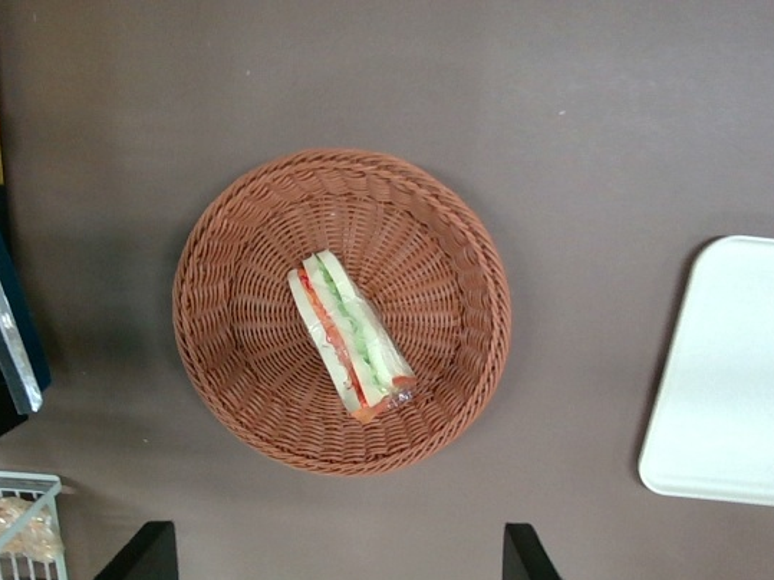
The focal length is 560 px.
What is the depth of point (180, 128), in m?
0.48
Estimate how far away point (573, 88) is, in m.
0.46
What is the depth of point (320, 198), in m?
0.49
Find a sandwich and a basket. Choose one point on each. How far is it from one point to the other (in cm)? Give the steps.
Sandwich: pixel (351, 352), depth ≈ 43.8 cm
Basket: pixel (240, 259), depth ≈ 50.7 cm
Gap across the image ≈ 13.5 cm
Depth gap = 50.7 - 43.8 = 6.9 cm
Straight-line distance = √(gap across the image² + depth gap²) = √(13.5² + 6.9²) = 15.2 cm
